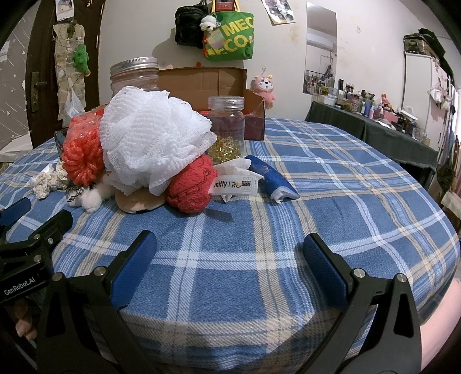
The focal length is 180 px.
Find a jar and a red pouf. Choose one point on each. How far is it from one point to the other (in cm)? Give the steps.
Jar: pixel (138, 72), depth ≈ 13.5 cm
Red pouf: pixel (188, 194), depth ≈ 12.4 cm
Offset across the image ≈ 13.4 cm
Depth offset = 13.5 - 12.4 = 1.1 cm
Distance = sqrt(offset across the image^2 + depth offset^2) = sqrt(13.4^2 + 1.1^2) = 13.4 cm
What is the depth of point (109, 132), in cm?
10.1
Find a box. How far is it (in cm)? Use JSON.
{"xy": [192, 85], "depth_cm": 45.5}
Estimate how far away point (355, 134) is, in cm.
74.0
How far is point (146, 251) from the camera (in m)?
0.09
